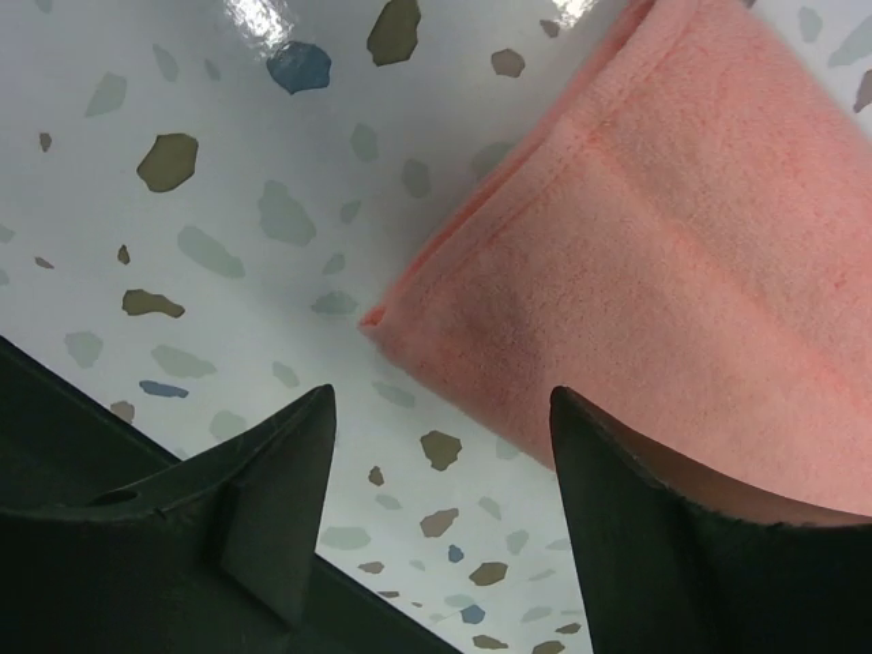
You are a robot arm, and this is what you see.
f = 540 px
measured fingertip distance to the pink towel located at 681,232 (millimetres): 80
